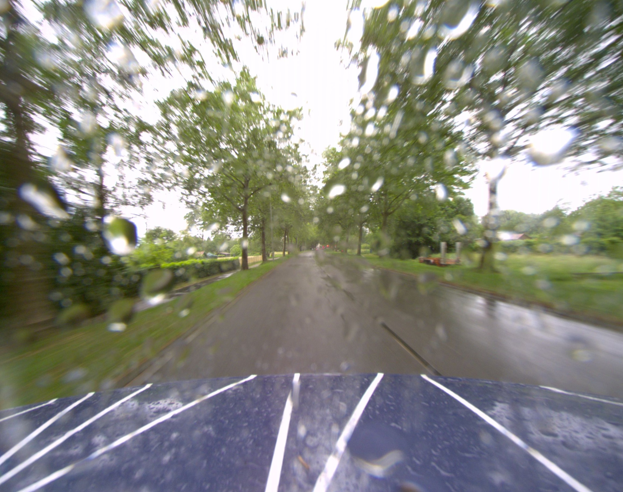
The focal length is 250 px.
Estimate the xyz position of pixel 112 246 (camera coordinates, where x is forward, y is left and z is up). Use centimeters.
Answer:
(1245, 1066, -4)

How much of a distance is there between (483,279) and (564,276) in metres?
9.60

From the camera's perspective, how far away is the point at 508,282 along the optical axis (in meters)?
8.89

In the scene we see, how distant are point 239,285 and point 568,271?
19.1 meters

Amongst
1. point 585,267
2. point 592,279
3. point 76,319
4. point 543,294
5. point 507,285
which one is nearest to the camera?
point 543,294

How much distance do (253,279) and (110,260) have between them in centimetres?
803

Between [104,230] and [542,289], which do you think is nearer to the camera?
[542,289]

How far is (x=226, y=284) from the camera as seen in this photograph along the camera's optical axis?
38.8 feet

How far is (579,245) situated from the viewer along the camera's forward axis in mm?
25892

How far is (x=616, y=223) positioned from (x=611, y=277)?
2636 centimetres

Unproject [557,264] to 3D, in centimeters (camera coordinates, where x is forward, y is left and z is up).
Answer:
(1808, -1684, -132)

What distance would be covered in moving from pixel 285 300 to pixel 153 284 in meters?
14.8

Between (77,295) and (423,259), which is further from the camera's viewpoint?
(423,259)

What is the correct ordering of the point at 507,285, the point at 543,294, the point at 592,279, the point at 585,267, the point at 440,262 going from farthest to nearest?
the point at 440,262
the point at 585,267
the point at 592,279
the point at 507,285
the point at 543,294

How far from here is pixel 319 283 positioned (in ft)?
37.5

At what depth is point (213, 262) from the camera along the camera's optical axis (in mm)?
28944

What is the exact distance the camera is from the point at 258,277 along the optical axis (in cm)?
1346

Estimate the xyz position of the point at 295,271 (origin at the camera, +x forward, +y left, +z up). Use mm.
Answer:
(17778, 1309, -1877)

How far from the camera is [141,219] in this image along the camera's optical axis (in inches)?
641

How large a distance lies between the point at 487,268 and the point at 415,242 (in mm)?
29251

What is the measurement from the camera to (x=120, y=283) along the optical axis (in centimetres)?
1446

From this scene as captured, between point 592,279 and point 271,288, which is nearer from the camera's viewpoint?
point 271,288

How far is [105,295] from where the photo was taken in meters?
11.7
